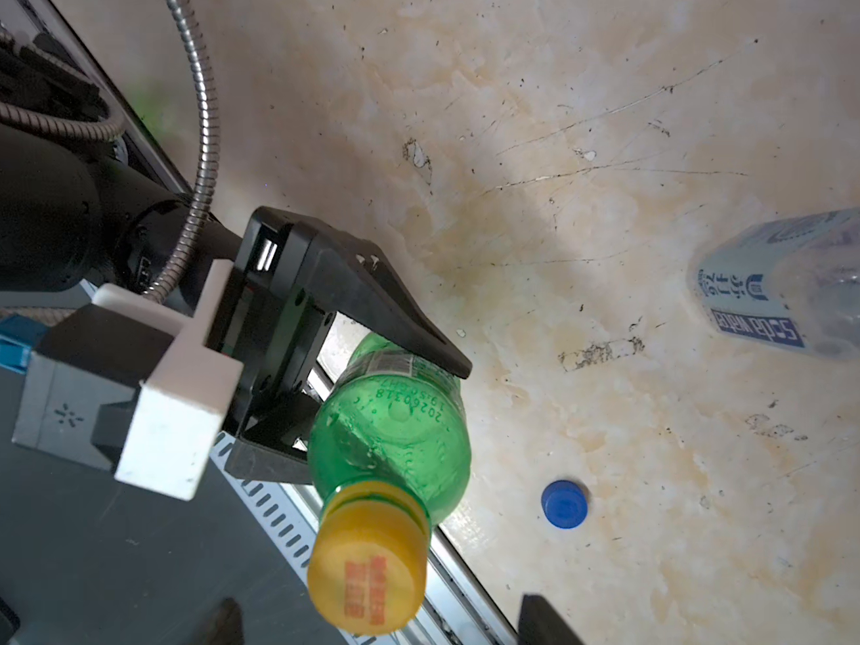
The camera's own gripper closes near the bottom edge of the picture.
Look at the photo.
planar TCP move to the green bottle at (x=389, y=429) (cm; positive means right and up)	0.2, 0.7
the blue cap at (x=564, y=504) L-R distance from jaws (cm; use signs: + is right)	13.6
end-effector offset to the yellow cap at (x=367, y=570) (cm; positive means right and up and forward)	-0.4, 0.5, 1.1
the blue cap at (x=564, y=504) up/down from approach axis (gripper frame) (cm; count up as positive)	-14.1
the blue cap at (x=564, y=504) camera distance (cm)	33.5
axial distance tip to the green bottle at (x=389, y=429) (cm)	6.4
